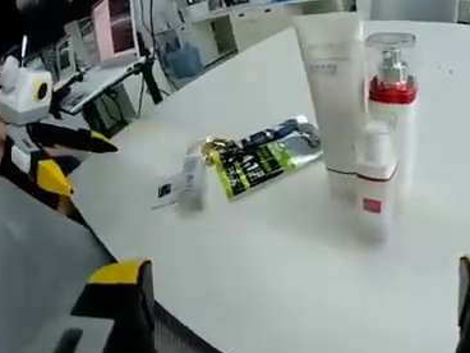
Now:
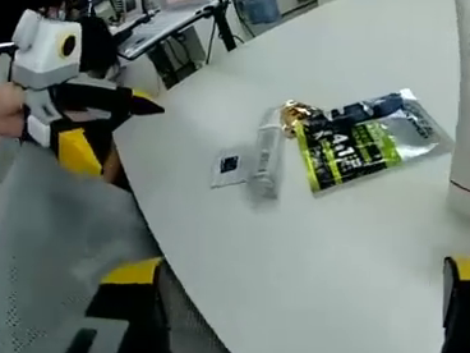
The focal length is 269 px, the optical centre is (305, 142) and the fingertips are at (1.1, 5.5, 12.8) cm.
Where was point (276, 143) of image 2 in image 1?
[199, 168]
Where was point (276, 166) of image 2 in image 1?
[200, 185]
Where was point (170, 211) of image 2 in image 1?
[122, 231]
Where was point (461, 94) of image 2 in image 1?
[314, 103]
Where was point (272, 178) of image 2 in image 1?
[197, 193]
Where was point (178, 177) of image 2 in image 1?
[125, 205]
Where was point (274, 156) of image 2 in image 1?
[198, 177]
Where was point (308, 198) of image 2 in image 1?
[226, 204]
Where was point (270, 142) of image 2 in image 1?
[193, 167]
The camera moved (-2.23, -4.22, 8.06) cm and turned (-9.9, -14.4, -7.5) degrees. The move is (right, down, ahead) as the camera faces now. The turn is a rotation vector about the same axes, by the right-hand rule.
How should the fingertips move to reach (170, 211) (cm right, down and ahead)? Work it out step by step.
Match in image 1: (122, 231)
Lens distortion: too large to triangulate
Depth: about 27.5 cm
Right of the camera: about -15.5 cm
Down from the camera: about 8.0 cm
From the fingertips = (right, down, depth) - fingertips = (-15.5, 8.0, 27.5) - (1.1, 5.5, 12.8) = (-16.6, 2.5, 14.7) cm
Would the fingertips close on that exact spot? no
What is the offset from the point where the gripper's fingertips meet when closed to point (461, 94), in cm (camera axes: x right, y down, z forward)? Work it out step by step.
Match in image 1: (314, 103)
Lens distortion: too large to triangulate
Depth: about 14.6 cm
Right of the camera: about 9.8 cm
Down from the camera: about -3.0 cm
From the fingertips = (right, down, depth) - fingertips = (9.8, -3.0, 14.6) - (1.1, 5.5, 12.8) = (8.7, -8.5, 1.8) cm
Would the fingertips close on that exact spot? no
